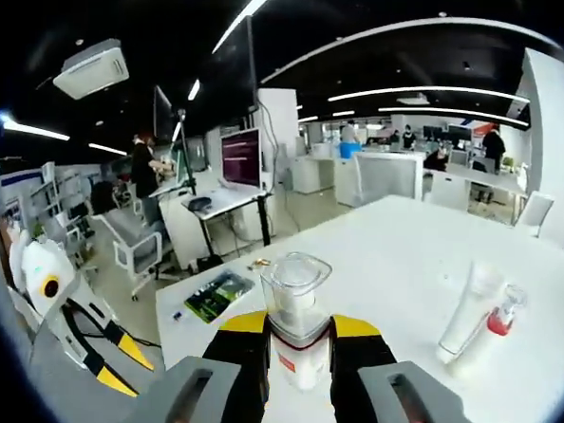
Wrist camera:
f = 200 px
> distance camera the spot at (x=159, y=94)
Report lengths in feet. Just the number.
3.4
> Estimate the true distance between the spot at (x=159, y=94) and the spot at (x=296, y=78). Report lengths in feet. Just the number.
12.7
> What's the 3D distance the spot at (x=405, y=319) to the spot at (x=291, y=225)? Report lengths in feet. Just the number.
7.6
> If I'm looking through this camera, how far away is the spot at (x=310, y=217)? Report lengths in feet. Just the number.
9.1
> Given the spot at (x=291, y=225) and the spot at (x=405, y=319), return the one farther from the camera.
spot at (x=291, y=225)
